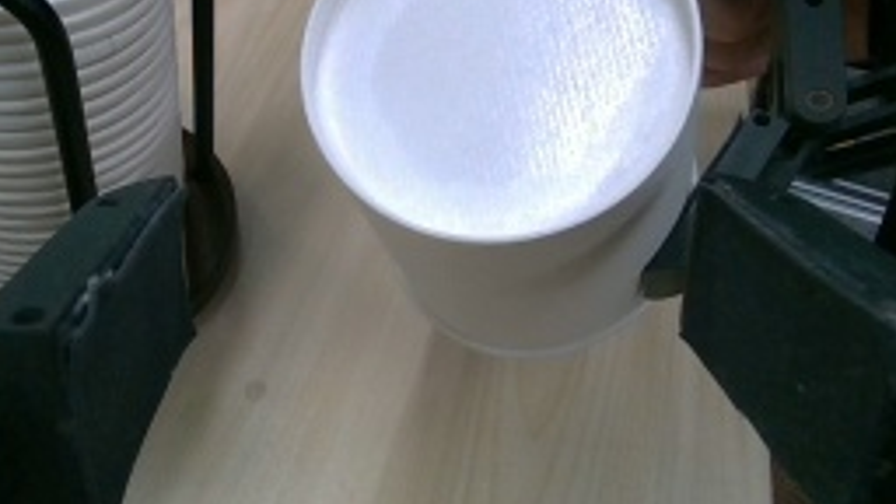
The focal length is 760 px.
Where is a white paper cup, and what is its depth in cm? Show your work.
Position in the image: (502, 43)
Edge pixels: (309, 115), (691, 115)
Span in pixels = 691 - 309 = 382 px
Actual span ≈ 5.1 cm
Depth = focal length · actual span / span in pixels = 760 · 5.1 / 382 = 10.1 cm
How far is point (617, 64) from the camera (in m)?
0.101
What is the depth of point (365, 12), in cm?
11.4
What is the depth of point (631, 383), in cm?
24.0
